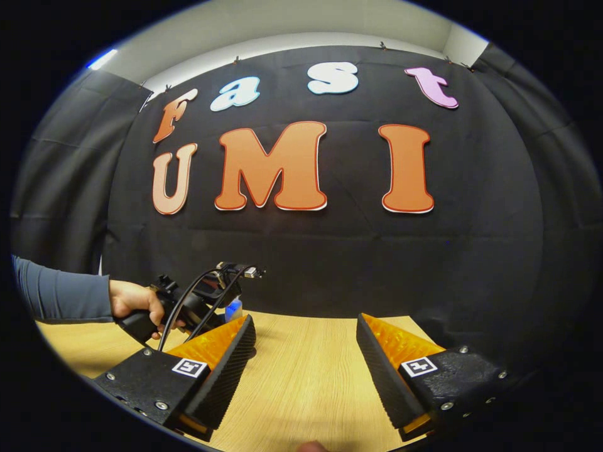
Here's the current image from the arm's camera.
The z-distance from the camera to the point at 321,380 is 0.25 m.
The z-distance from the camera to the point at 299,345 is 0.38 m.
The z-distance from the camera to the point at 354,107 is 0.49 m.
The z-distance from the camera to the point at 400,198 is 0.47 m.
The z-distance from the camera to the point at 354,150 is 0.49 m.
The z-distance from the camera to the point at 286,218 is 0.54 m.
